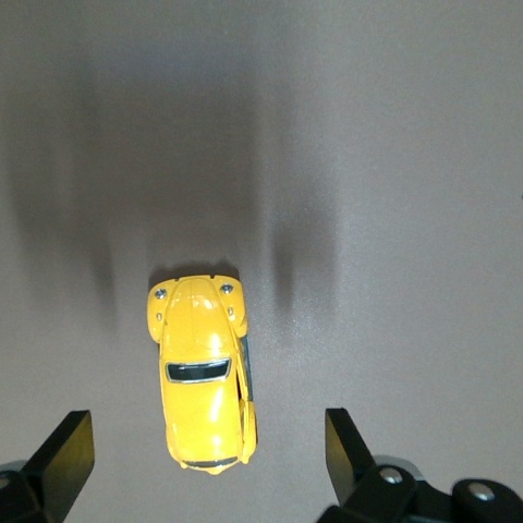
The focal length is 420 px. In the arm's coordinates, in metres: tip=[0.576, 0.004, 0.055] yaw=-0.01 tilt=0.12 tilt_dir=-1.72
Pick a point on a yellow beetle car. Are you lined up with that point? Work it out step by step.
Yellow beetle car: at (197, 318)
Spot straight below the gripper: (212, 396)
Offset right in the image ≈ -0.006 m
Offset up in the image ≈ 0.032 m
Image right, in the arm's axes = (cos(yaw), sin(yaw)) = (cos(-0.01), sin(-0.01)) = (1.000, -0.010)
Image up, in the arm's axes = (-sin(yaw), cos(yaw)) = (0.010, 1.000)
Move = offset right * image right + offset up * image up = -0.006 * (1.000, -0.010) + 0.032 * (0.010, 1.000) = (-0.006, 0.032) m
Target = tip + move = (0.576, 0.004) + (-0.006, 0.032) = (0.570, 0.036) m
Length of the move = sqrt((-0.006)^2 + 0.032^2) = 0.033 m
Lined up (within 0.02 m)? 0.033 >= 0.02, so no
